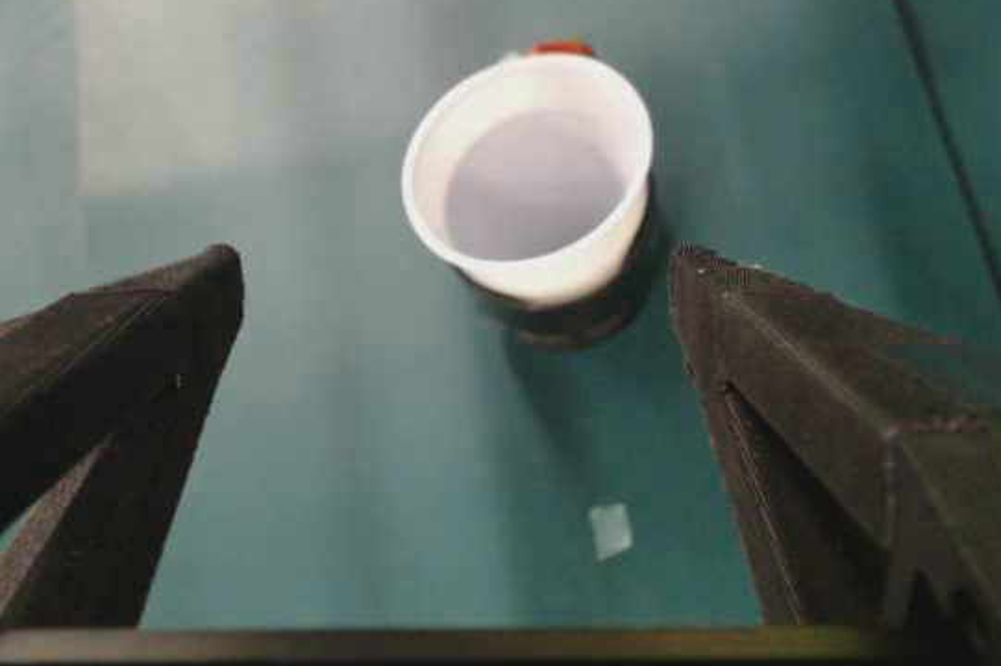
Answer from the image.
check: width of the cup < 0.1 metres? Write 1 for yes and 0 for no.
1
